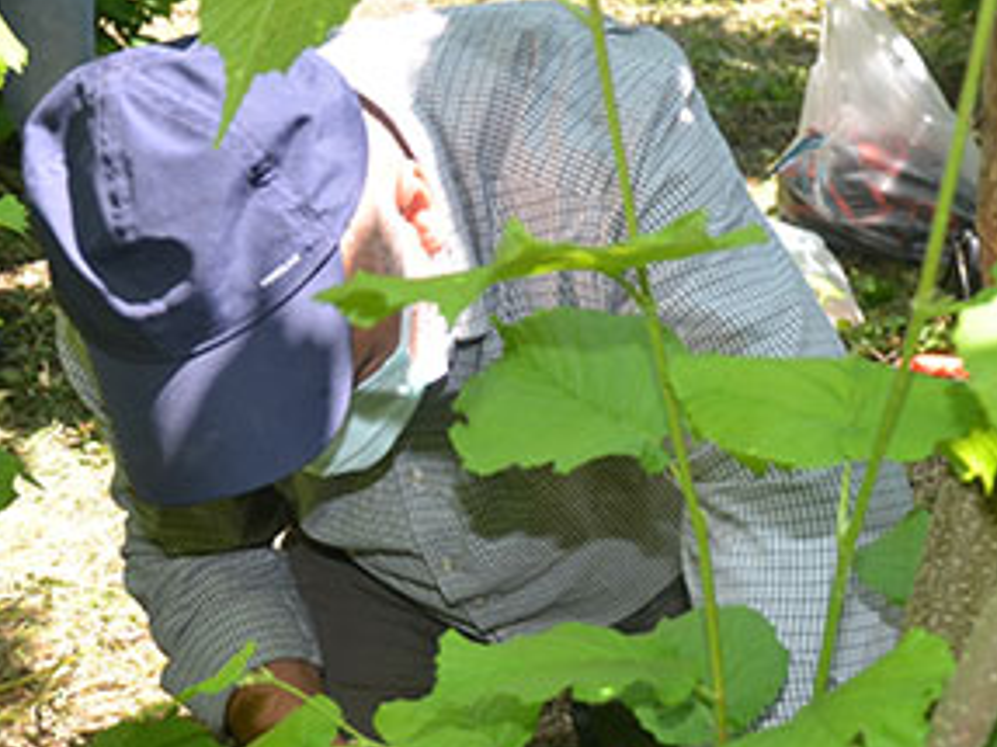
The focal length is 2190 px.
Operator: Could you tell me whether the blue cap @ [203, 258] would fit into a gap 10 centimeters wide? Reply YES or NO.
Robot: NO
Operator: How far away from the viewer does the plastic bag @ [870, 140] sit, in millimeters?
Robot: Its depth is about 2345 millimeters.
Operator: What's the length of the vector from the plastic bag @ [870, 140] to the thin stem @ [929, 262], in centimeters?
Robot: approx 170.4 centimeters
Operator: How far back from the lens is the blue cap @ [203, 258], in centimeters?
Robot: 113.0 centimeters or so.
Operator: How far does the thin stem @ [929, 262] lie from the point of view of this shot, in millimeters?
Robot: I'd estimate 682 millimeters.
